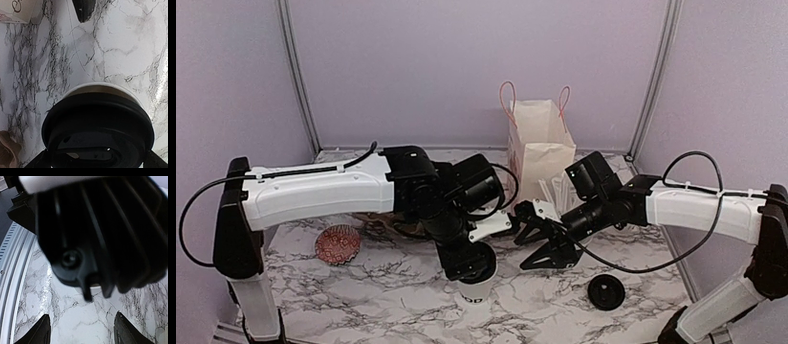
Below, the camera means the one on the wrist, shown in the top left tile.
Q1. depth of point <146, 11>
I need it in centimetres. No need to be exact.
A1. 19 cm

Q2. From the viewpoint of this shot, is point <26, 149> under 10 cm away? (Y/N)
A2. N

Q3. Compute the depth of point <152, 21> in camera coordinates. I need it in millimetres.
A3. 191 mm

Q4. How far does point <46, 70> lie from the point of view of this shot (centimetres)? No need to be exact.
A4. 24 cm

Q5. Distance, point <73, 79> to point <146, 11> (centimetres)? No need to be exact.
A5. 17 cm

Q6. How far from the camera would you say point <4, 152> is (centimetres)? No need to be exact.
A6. 27 cm

